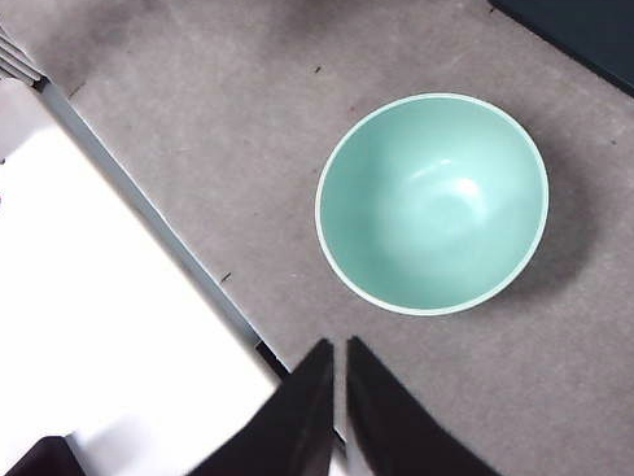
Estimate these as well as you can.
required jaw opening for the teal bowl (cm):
12
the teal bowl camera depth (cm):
36
